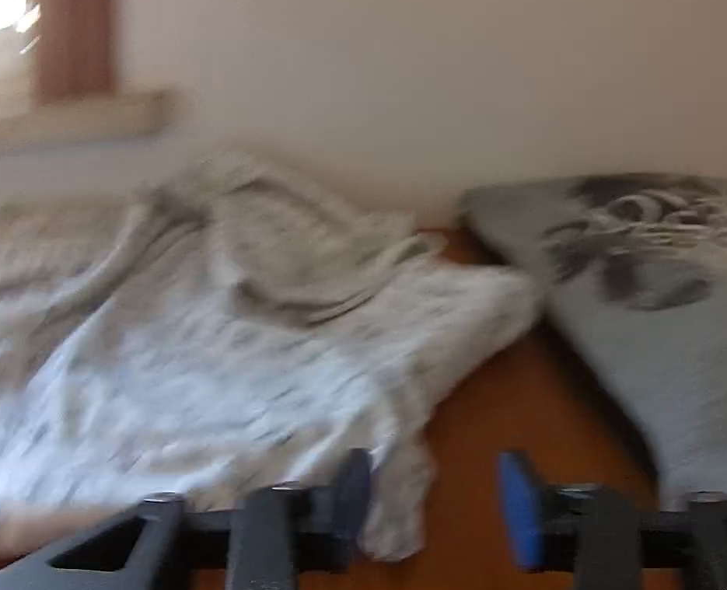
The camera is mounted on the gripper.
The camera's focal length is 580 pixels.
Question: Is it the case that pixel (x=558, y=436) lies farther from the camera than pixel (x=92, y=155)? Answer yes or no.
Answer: no

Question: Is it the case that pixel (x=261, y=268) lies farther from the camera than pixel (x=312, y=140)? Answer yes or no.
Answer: no

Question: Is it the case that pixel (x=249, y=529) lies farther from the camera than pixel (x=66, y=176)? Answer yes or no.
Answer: no

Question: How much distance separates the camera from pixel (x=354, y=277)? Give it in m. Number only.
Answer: 0.266

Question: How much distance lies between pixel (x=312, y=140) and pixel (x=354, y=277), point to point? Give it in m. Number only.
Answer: 0.185

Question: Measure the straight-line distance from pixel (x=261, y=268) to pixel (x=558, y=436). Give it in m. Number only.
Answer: 0.155

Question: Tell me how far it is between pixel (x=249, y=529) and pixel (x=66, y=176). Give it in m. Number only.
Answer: 0.409

